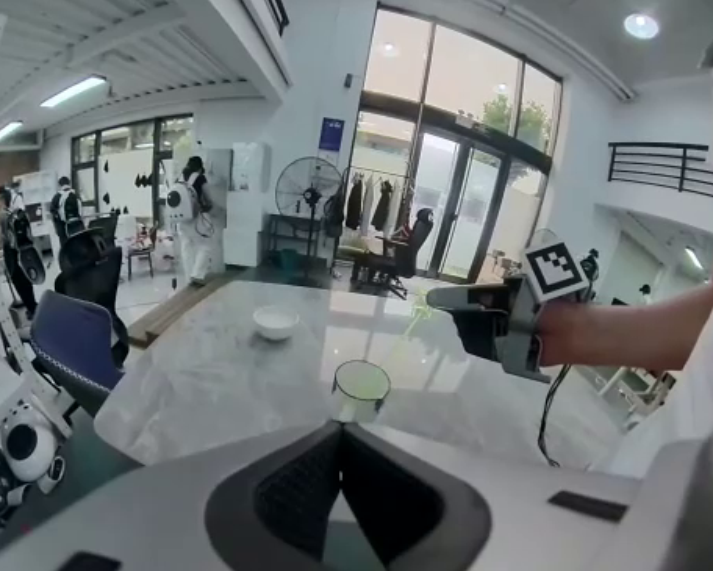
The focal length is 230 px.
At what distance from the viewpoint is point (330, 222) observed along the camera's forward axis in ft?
11.435

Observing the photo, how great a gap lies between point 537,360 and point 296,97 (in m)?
4.023

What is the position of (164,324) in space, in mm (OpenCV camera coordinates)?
(-1749, 331, 1744)

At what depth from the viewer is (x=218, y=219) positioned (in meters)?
2.985

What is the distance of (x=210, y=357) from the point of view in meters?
0.392

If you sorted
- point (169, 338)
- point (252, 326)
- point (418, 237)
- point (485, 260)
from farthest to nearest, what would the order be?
1. point (485, 260)
2. point (418, 237)
3. point (252, 326)
4. point (169, 338)

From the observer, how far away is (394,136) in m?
3.447

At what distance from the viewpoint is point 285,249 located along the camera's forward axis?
3.273 metres

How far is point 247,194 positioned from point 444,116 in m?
3.280

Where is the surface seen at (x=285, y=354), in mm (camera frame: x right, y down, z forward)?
(-147, 143, 461)

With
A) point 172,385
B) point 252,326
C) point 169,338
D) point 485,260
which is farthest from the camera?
point 485,260

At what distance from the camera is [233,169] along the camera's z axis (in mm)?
2861

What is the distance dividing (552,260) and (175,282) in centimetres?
365.4

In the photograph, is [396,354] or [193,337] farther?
[396,354]

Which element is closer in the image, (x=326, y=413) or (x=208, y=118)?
(x=326, y=413)

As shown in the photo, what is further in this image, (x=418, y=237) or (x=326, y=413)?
(x=418, y=237)

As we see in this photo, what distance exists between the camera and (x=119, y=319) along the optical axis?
3.487ft

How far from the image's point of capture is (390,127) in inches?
133.51

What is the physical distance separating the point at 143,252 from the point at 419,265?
179.93 inches

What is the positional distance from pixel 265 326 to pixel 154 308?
2448 millimetres

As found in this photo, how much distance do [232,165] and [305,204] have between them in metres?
1.183

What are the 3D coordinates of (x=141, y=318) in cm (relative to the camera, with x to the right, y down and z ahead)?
(-206.2, 27.9, 173.6)

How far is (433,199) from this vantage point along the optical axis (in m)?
3.874
